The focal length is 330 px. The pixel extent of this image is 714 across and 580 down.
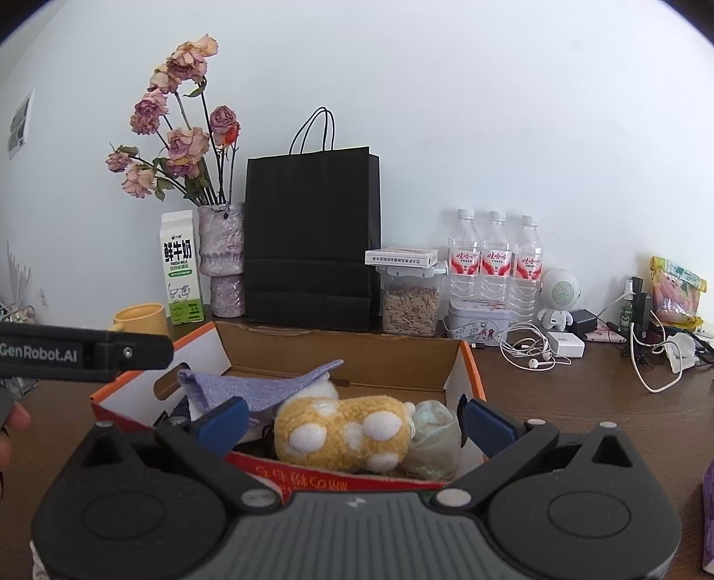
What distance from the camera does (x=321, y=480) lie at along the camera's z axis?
17.9cm

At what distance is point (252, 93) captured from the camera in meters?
0.613

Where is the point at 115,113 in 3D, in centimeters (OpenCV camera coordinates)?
(-79.2, -68.1, 70.0)

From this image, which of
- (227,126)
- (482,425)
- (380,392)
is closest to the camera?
(482,425)

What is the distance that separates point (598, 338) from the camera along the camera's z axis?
0.537m

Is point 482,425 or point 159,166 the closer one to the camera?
point 482,425

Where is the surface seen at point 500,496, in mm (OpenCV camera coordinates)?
(28, 34, 54)

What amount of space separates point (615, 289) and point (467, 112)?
19.19 inches

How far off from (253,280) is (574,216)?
664mm

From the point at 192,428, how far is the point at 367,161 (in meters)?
0.517

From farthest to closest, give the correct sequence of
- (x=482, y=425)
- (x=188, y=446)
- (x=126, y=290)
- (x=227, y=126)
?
(x=126, y=290)
(x=227, y=126)
(x=482, y=425)
(x=188, y=446)

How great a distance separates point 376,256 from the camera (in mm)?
496

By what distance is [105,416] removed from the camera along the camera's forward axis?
0.699 ft

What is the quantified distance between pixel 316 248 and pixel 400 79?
15.81 inches

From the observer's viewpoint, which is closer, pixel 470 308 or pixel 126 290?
pixel 470 308

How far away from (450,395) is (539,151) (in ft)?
1.713

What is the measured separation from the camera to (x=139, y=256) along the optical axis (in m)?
0.821

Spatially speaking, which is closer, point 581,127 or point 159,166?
point 581,127

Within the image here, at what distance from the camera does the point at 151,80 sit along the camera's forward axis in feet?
1.370

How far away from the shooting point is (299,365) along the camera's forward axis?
0.422 m

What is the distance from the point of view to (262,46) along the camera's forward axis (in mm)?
567

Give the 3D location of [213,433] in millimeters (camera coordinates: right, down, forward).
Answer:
(-46, 36, 96)

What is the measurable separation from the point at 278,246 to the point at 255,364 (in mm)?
259
